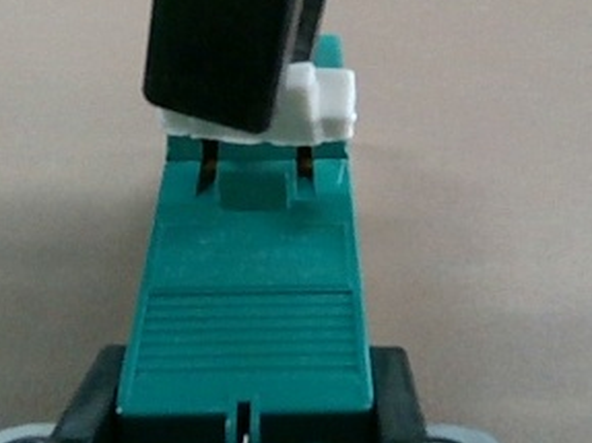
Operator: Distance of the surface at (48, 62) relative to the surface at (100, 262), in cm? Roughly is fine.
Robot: about 12 cm
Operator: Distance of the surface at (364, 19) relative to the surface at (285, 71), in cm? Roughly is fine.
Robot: about 18 cm
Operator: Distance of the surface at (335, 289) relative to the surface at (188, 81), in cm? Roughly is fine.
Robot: about 5 cm
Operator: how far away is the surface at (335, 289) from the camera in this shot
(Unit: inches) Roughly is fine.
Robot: about 6 in
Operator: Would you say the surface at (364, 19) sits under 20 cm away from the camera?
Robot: no
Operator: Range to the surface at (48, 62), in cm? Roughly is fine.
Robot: about 29 cm
